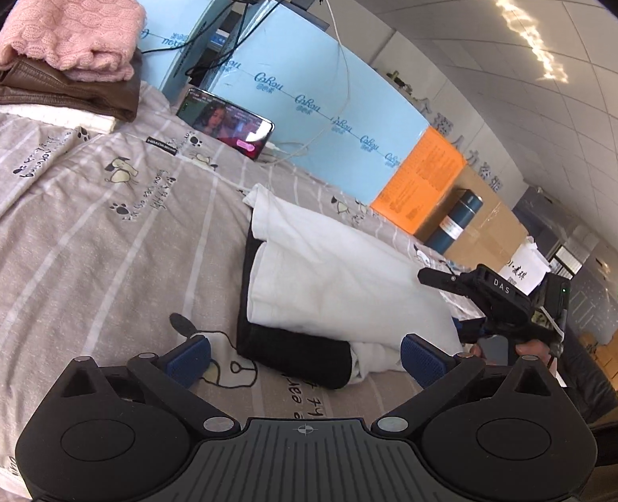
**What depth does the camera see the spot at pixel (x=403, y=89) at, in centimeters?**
Depth: 366.2 centimeters.

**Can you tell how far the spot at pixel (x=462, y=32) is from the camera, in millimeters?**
That's 2287 millimeters.

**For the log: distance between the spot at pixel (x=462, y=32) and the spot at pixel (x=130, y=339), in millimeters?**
Approximately 3756 millimeters.

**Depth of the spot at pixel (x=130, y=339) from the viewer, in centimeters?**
Somewhere near 12.5 centimeters.

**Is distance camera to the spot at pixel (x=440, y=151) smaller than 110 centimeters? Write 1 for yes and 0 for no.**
1

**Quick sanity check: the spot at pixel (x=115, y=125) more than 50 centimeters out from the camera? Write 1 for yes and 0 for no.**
0

